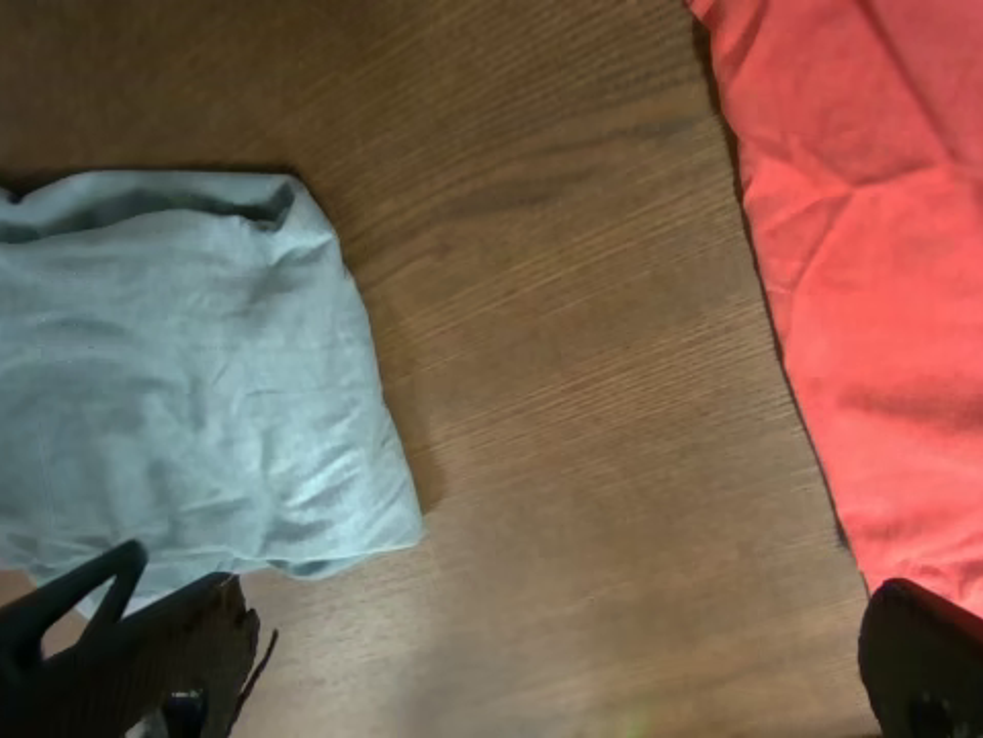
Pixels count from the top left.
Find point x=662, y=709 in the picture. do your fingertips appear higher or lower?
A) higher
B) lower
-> A
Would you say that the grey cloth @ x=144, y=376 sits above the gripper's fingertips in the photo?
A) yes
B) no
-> A
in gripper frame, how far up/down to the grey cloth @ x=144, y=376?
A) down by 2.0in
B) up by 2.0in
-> A
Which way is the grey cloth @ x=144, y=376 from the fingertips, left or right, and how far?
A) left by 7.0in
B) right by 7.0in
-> A
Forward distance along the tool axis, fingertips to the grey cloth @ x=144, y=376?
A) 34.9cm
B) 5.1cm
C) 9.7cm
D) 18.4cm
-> D
